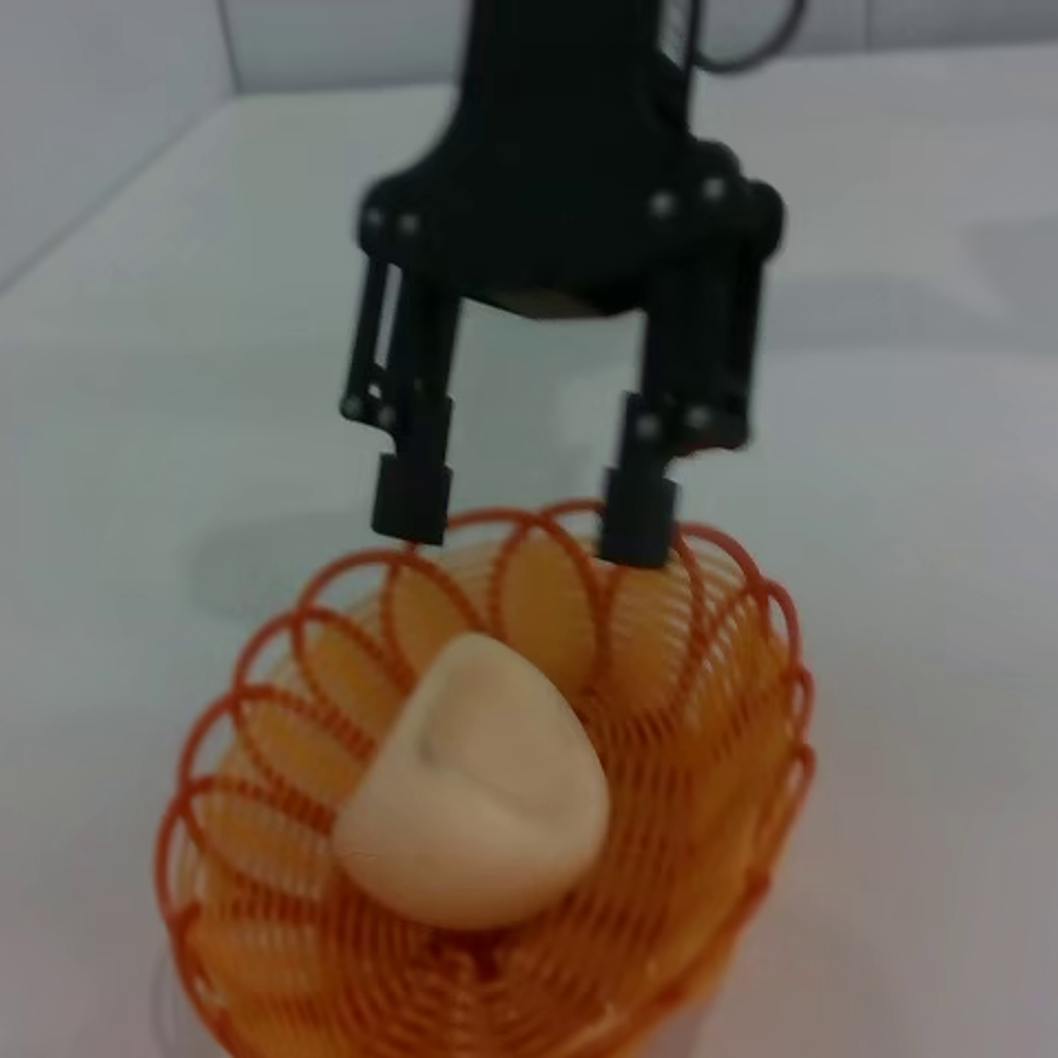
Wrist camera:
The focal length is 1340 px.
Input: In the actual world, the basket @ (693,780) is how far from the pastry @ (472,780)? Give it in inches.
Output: 2.7 inches
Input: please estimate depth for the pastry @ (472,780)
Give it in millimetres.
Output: 278 millimetres
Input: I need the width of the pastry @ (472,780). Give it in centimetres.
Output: 5.0 centimetres
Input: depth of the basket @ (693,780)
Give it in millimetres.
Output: 317 millimetres
